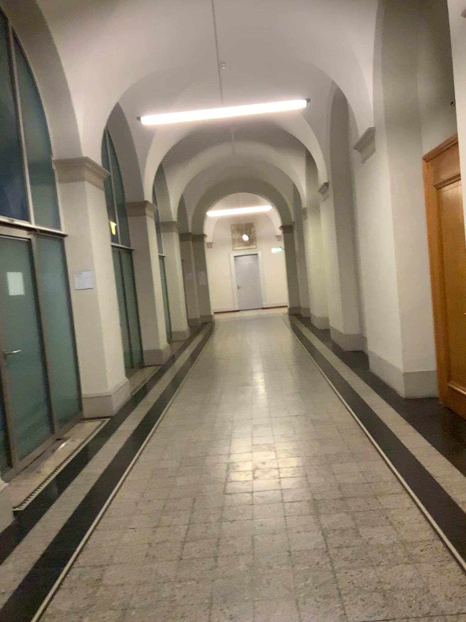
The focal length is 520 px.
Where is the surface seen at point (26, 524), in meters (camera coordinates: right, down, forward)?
(-1.35, 1.45, 3.41)

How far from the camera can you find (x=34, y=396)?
488cm

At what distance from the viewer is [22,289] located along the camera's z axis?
16.0 ft

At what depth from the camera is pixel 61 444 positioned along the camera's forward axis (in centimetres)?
489

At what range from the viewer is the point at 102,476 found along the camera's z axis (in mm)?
4137

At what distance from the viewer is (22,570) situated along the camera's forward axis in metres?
2.86

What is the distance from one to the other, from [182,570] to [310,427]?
2383 millimetres

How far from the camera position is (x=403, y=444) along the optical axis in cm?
420

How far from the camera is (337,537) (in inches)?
114

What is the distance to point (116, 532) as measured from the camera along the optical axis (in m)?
3.19

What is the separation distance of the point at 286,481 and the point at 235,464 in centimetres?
55

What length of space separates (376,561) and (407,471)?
3.88 feet

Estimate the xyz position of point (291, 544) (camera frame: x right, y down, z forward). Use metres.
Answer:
(0.33, 1.32, 2.86)

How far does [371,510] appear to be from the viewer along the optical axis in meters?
3.16

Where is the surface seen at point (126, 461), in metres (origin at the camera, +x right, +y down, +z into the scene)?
(-0.90, 1.34, 4.40)

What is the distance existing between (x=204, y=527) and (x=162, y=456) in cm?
135
